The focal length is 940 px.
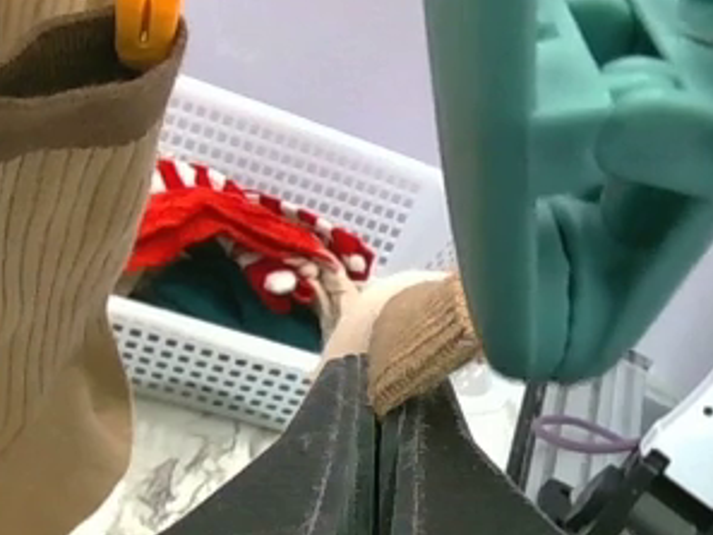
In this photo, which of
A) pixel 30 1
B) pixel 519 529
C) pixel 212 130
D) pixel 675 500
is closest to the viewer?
pixel 519 529

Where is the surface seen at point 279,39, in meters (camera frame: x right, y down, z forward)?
(-0.063, -0.192, 0.799)

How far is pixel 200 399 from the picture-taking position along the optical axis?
1.999ft

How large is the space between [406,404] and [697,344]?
778 mm

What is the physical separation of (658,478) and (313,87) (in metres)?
0.455

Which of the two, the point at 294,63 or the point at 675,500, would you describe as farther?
the point at 294,63

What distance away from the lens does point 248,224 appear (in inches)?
25.67

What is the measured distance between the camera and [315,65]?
0.802 meters

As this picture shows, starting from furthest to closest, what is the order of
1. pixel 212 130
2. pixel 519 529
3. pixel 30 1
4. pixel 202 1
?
pixel 202 1, pixel 212 130, pixel 30 1, pixel 519 529

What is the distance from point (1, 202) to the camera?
0.672ft

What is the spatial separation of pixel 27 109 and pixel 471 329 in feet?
0.395

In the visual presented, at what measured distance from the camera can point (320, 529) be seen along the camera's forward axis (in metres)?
0.082

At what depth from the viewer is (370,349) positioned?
13.3 centimetres

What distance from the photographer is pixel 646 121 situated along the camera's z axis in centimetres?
7.7

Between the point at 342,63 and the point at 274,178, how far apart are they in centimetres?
11.9

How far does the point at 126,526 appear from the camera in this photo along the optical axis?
542 millimetres

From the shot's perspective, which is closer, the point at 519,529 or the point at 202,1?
the point at 519,529

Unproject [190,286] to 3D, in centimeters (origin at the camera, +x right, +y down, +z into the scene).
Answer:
(-11.0, 1.3, 64.3)

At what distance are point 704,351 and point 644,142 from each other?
81.7 cm

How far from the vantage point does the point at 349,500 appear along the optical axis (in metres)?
0.091

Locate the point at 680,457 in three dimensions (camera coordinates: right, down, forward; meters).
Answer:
(0.180, 0.105, 0.509)

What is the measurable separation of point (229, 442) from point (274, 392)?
0.174 ft

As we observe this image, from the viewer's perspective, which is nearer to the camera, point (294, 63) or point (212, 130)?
point (212, 130)
